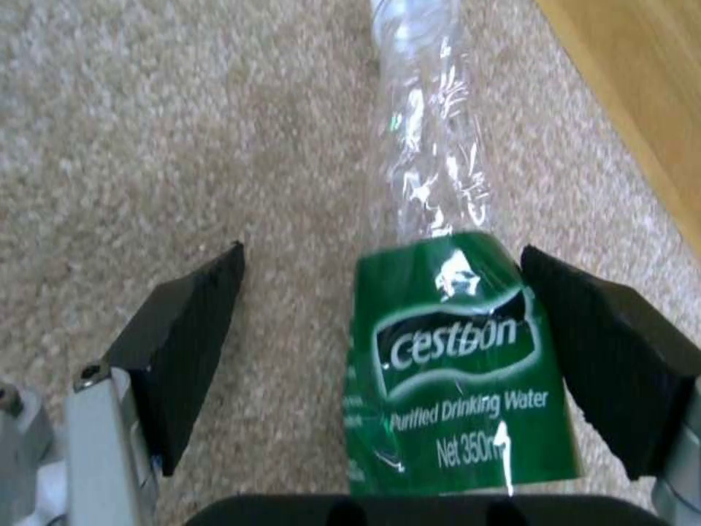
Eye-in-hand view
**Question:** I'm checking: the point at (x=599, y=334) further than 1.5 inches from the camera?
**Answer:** yes

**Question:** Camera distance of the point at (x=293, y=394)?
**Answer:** The camera is 0.117 meters from the point at (x=293, y=394).

